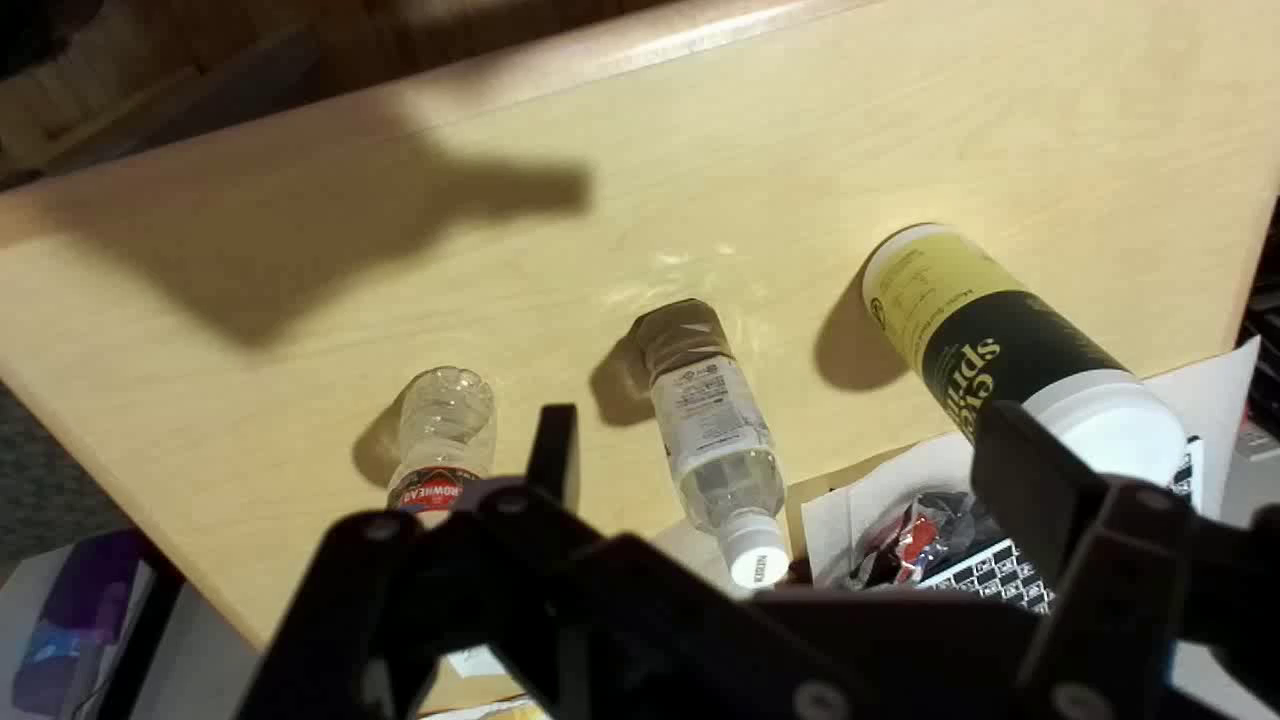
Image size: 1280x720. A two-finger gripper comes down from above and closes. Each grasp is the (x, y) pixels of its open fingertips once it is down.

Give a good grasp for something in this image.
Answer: [[667, 523], [816, 498]]

